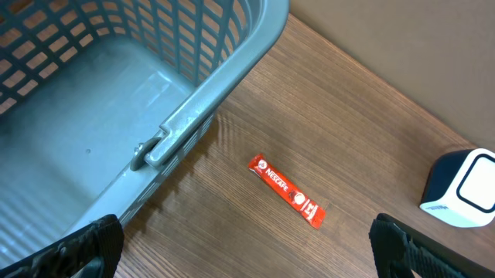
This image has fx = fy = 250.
To center on the grey basket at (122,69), the arm must translate left.
Distance from the claw tips to the slim red foil snack stick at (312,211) is estimated at 35 cm.
The approach depth from the fingertips to the grey basket is about 34 cm.
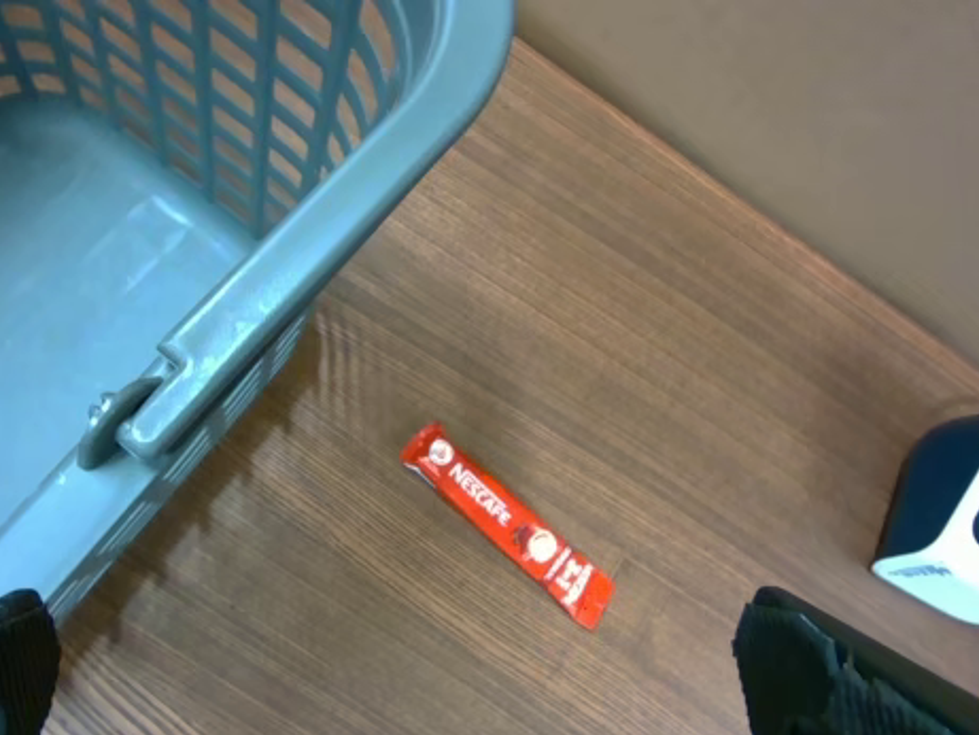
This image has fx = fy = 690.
To center on the basket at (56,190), the arm must translate left.
Distance from the claw tips to the slim red foil snack stick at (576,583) is estimated at 35 cm.
The approach depth from the fingertips to the basket is about 35 cm.
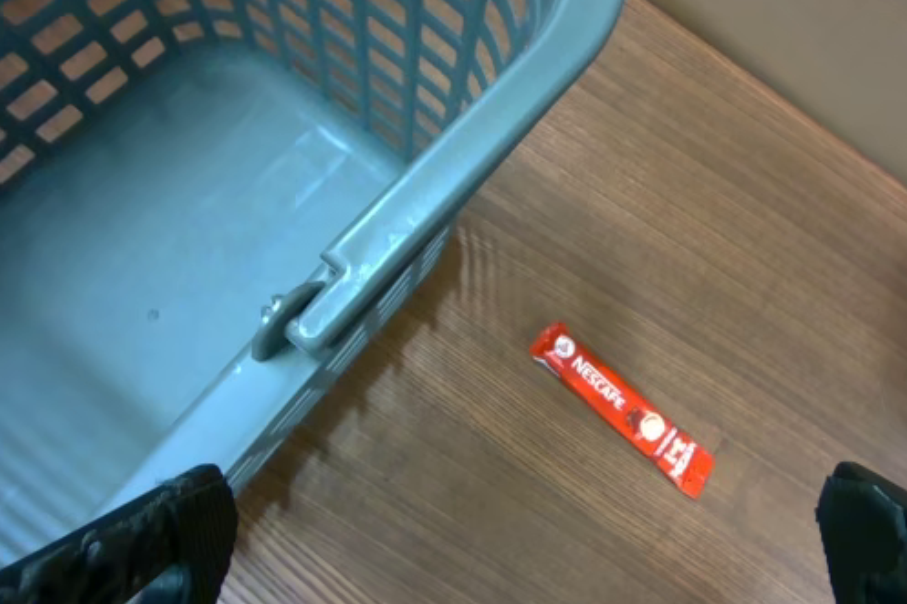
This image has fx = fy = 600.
To center on the slim red foil snack stick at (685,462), the arm must translate right.
Distance from the claw tips to the grey basket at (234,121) is estimated at 41 cm.
The approach depth from the fingertips to the slim red foil snack stick is about 25 cm.
